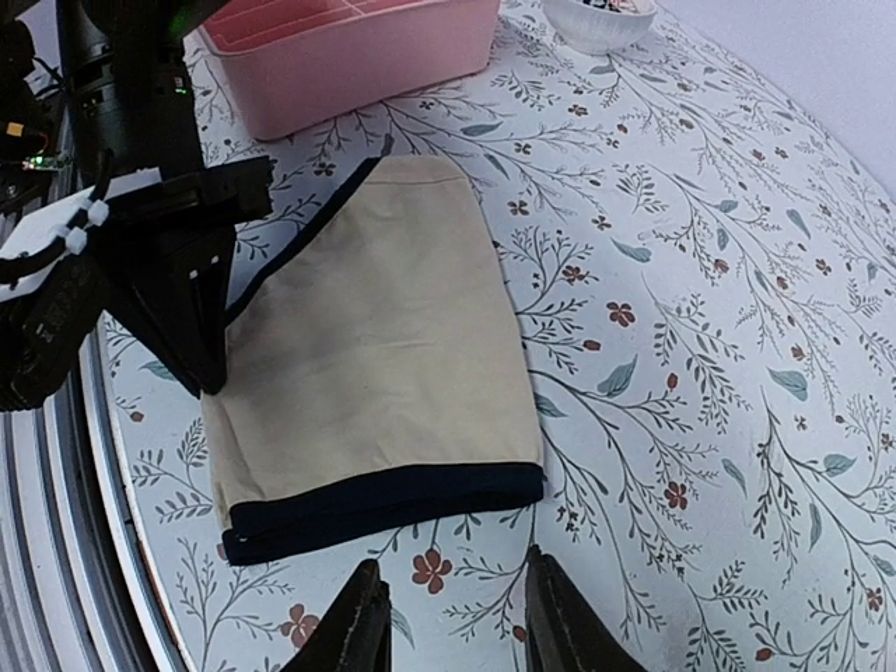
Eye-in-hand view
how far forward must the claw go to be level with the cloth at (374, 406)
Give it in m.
Something like 0.124 meters.

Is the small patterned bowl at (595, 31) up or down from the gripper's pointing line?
To aim directly at the small patterned bowl at (595, 31), the end effector must shift, in its own frame, up.

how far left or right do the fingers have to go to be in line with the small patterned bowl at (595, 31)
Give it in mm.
For the small patterned bowl at (595, 31): 134 millimeters right.

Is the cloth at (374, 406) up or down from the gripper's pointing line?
In the gripper's frame, pointing straight at the cloth at (374, 406) requires the gripper to move down.

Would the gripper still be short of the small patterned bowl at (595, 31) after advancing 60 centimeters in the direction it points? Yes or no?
no

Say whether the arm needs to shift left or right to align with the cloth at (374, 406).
For the cloth at (374, 406), it's left.

